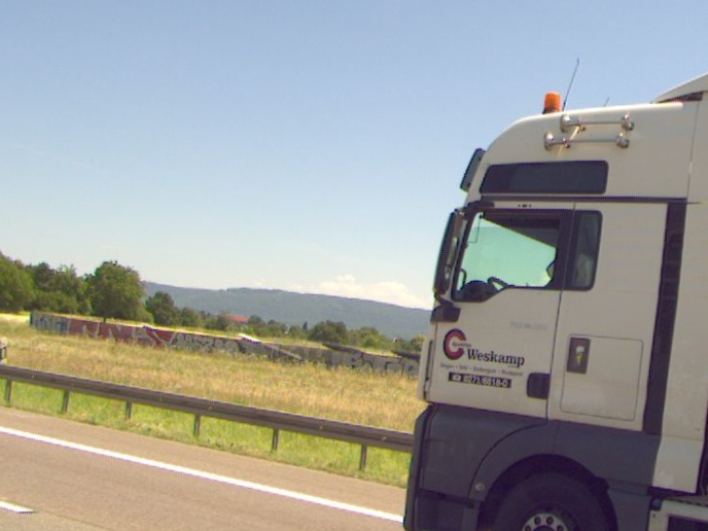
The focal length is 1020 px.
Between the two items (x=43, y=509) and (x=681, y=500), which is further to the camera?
(x=43, y=509)

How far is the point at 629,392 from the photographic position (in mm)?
6874

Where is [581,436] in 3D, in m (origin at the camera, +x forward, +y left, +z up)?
(7.10, -1.64, -1.17)

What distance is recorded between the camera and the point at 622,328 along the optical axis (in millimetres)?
7028

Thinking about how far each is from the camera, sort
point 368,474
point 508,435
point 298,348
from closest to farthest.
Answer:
point 508,435 → point 368,474 → point 298,348

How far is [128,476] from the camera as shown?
1243 centimetres

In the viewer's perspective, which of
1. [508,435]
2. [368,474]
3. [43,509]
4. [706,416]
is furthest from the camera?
[368,474]

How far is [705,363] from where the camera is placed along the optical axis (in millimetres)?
6586

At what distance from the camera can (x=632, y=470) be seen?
6783 mm

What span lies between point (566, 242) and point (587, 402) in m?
1.15

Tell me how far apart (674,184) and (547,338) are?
141cm

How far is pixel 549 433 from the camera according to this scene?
23.9 feet

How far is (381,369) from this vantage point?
2973 inches

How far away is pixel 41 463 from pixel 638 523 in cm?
833

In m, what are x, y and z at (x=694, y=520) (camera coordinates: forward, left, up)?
(6.42, -2.27, -1.62)

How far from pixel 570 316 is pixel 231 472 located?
319 inches

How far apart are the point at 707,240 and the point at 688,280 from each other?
0.29m

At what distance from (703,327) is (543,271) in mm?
1282

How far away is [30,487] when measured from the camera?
10628 millimetres

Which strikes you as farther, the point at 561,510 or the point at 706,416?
the point at 561,510

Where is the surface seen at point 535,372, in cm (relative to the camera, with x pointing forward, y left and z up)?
(747, -136, -75)

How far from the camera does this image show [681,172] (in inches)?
275

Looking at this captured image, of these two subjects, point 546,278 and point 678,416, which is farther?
point 546,278
